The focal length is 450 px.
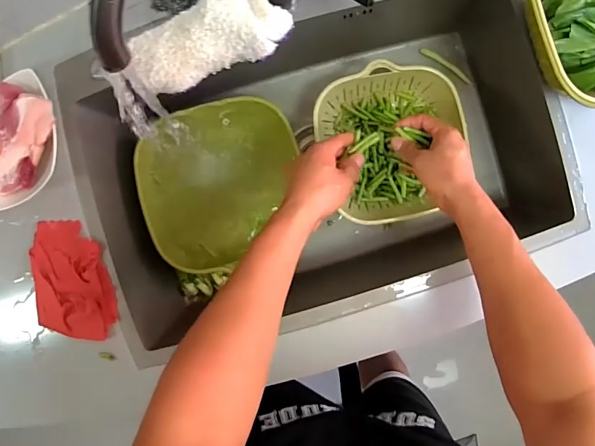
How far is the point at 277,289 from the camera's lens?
0.431 m

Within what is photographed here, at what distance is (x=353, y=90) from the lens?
2.252 feet

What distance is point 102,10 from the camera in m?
0.231

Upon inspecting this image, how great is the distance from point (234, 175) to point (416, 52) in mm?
378

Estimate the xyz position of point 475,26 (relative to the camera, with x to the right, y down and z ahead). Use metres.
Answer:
(0.295, -0.330, 0.652)

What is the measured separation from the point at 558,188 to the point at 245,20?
47.1 cm

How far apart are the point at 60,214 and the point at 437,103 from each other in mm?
602

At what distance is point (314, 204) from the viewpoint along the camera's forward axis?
18.53 inches

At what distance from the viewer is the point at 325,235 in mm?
747

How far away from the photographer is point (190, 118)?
65.4 centimetres

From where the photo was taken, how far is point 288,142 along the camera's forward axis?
68.0 centimetres

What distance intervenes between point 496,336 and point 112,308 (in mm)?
476

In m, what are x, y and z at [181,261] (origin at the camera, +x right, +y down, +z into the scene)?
(-0.175, 0.058, 0.658)

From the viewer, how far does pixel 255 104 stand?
64.8 cm

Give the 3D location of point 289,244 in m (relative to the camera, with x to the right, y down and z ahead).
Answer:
(-0.008, 0.022, 0.446)

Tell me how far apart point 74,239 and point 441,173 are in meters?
0.477

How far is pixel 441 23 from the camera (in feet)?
2.363

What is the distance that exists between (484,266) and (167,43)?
387mm
